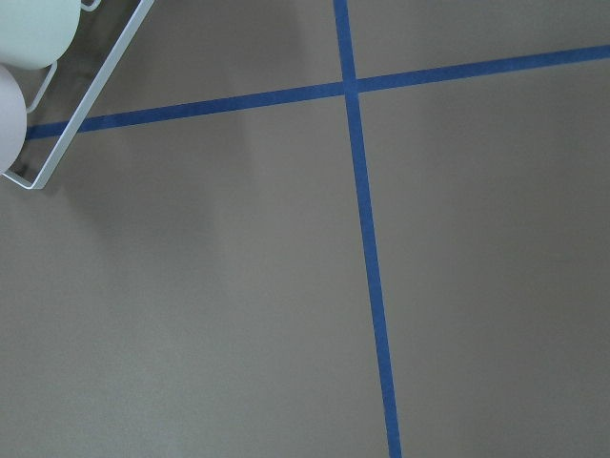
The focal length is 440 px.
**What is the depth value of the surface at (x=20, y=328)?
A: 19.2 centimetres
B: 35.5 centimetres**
B: 35.5 centimetres

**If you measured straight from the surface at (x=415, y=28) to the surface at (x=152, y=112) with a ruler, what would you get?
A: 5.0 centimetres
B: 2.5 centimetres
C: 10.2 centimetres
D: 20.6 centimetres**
D: 20.6 centimetres

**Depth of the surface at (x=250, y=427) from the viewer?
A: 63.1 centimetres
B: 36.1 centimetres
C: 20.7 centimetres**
B: 36.1 centimetres

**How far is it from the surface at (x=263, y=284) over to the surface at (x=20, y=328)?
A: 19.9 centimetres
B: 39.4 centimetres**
A: 19.9 centimetres

